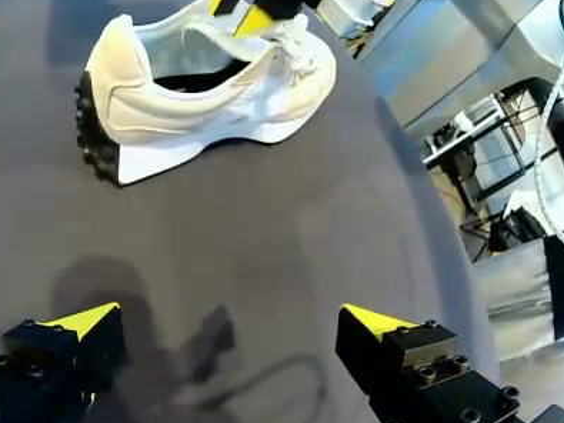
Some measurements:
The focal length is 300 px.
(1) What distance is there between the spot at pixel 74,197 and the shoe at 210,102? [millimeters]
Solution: 129
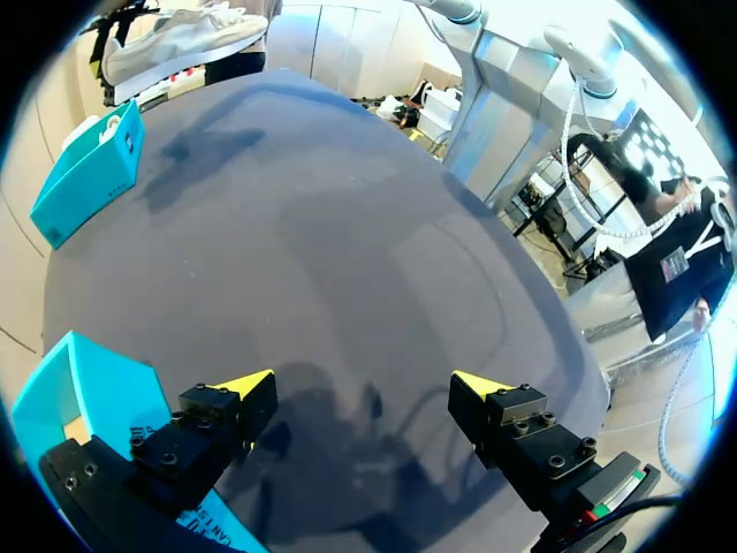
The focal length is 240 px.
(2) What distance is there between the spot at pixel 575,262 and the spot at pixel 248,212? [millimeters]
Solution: 2624
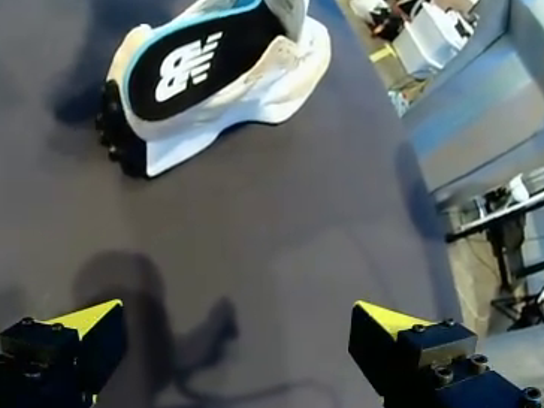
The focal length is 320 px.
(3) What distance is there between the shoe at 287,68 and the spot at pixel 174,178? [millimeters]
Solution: 141
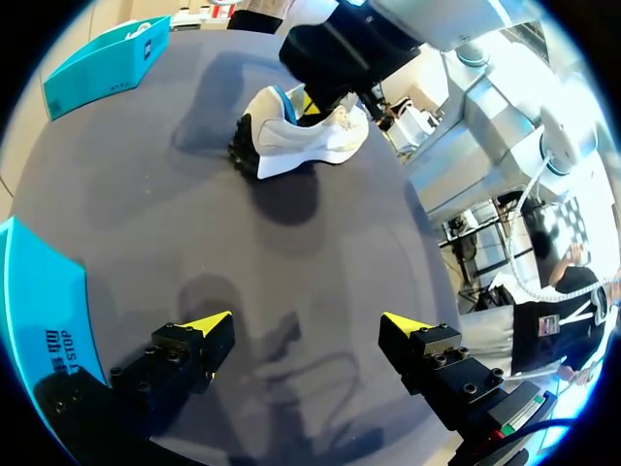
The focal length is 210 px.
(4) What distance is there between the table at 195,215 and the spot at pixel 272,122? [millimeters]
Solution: 142
